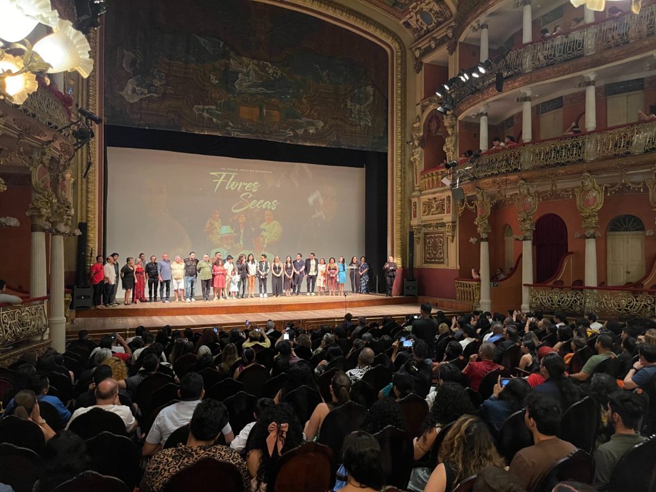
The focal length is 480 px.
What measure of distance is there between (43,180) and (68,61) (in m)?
5.45

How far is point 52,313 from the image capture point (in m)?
9.06

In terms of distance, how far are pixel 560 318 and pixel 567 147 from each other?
5.32 meters

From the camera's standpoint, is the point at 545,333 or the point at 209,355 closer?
the point at 209,355

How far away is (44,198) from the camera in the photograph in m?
8.15

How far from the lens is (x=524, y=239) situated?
1281 centimetres

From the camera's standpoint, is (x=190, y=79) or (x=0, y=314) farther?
(x=190, y=79)

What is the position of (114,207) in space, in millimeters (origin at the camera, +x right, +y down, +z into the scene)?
(-6465, -1176, 14492)

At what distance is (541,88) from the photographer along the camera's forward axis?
12.9 m

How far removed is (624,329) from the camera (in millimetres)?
6309

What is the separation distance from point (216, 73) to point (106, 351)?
39.4ft

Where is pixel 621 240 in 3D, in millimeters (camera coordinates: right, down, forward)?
(7766, -144, 12625)

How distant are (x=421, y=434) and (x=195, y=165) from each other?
44.5 ft

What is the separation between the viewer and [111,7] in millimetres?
13430

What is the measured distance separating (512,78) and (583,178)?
3501mm

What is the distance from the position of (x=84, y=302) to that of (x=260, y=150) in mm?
7203

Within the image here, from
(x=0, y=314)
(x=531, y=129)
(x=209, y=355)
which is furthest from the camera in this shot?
(x=531, y=129)

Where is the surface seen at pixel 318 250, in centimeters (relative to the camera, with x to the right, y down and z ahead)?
(-36, 18, 1744)

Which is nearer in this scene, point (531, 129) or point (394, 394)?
point (394, 394)

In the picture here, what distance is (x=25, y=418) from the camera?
9.86 feet

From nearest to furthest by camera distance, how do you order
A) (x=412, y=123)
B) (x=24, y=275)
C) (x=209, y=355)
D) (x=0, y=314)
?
1. (x=209, y=355)
2. (x=0, y=314)
3. (x=24, y=275)
4. (x=412, y=123)

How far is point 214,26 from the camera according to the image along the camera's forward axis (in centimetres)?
1472

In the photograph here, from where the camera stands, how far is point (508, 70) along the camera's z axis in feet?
43.0
